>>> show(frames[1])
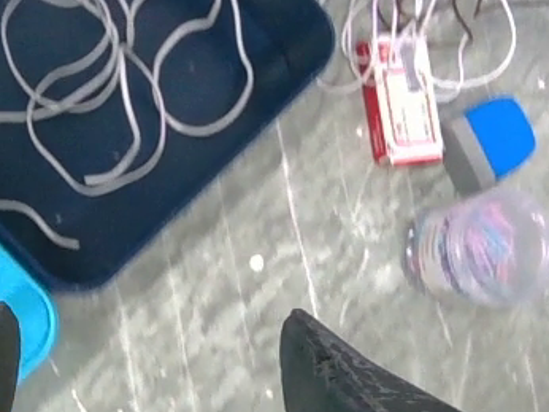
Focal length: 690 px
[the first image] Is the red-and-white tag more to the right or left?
right

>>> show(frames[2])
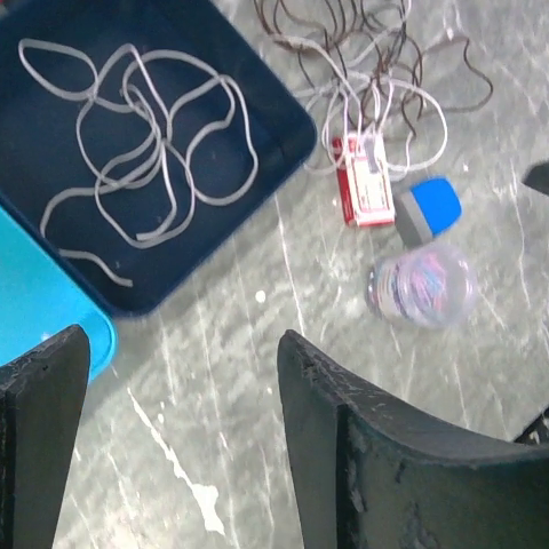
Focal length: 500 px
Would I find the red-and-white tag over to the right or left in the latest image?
right

